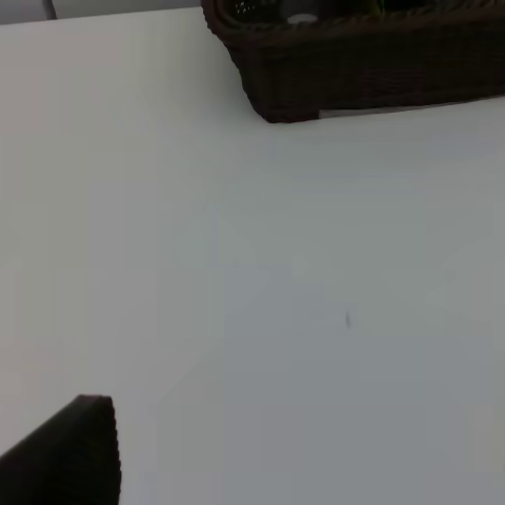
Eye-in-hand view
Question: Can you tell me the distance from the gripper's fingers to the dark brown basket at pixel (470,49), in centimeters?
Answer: 41.7

